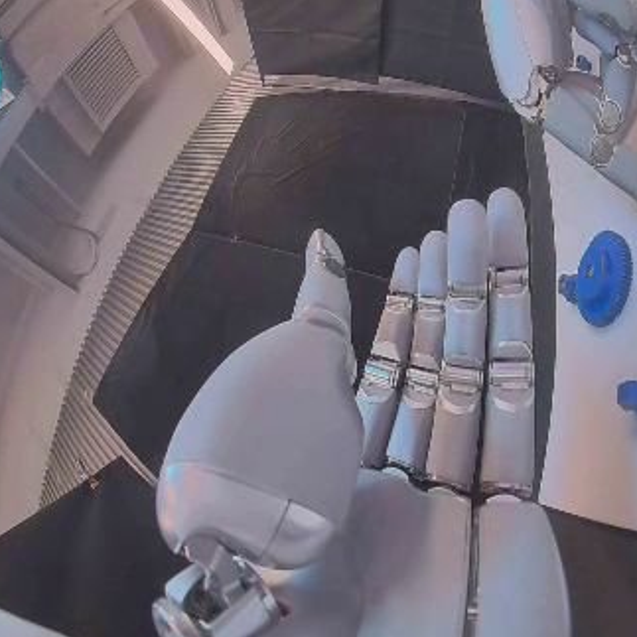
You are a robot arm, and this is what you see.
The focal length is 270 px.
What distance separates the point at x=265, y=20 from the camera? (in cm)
Around 96.2 cm
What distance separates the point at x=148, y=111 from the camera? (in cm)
Around 173.9 cm
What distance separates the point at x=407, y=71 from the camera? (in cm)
Around 100.0 cm
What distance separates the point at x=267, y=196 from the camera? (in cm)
Around 99.8 cm
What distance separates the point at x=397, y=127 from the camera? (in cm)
Around 93.0 cm
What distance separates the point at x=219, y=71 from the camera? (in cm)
Around 165.5 cm
